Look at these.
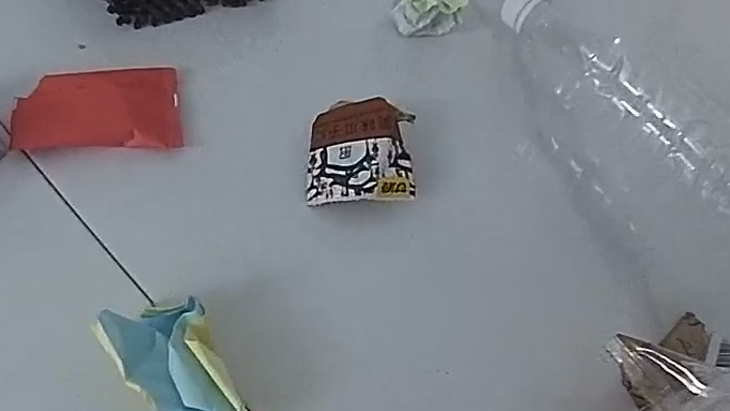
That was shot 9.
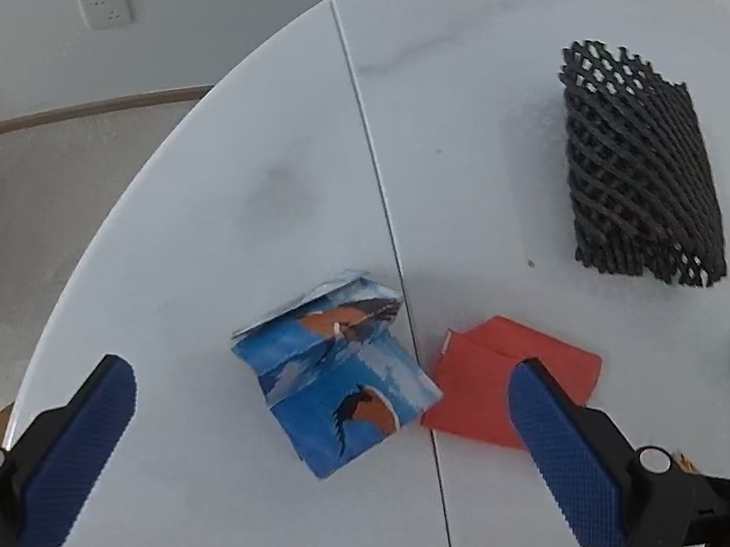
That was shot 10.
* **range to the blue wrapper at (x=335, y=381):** 0.14m
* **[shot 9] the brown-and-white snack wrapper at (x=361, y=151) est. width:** 0.05m
